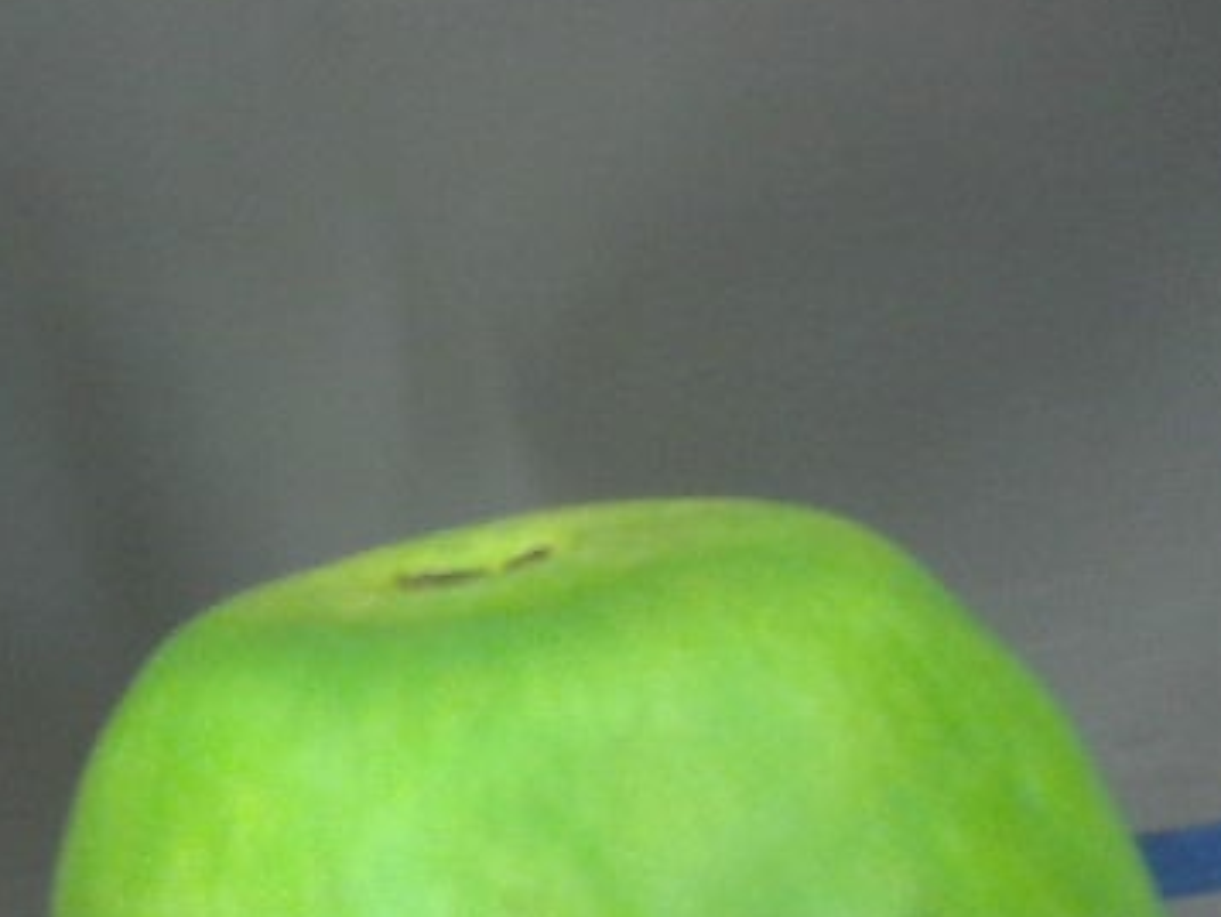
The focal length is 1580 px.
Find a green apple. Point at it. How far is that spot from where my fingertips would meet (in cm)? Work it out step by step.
Where the fingertips would meet: at (578, 915), depth: about 16.0 cm
Green apple: at (613, 826), depth: about 12.8 cm
Forward = object depth - fingertip depth = 12.8 - 16.0 = -3.2 cm
Right of the fingertips: about 0.1 cm
Down from the fingertips: about -1.9 cm
Straight-line distance = sqrt(forward^2 + right^2 + down^2) = sqrt((-3.2)^2 + 0.1^2 + (-1.9)^2) = 3.7 cm
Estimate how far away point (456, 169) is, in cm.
20.6
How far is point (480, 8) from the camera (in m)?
0.20
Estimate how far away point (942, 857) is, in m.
0.13
